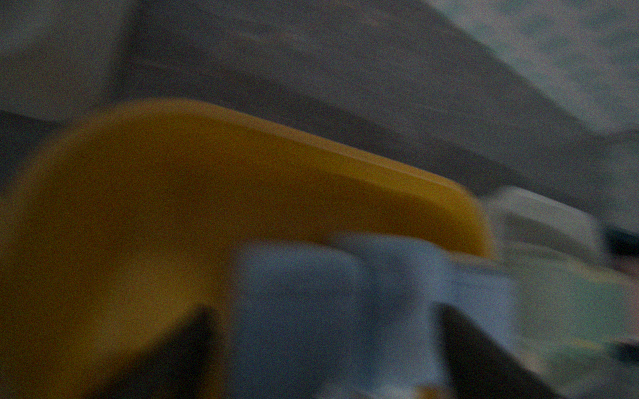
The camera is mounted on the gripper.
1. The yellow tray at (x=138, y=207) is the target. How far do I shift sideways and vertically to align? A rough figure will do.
10 cm left and 3 cm up.
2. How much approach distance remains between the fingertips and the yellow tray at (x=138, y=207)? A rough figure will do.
5 cm.
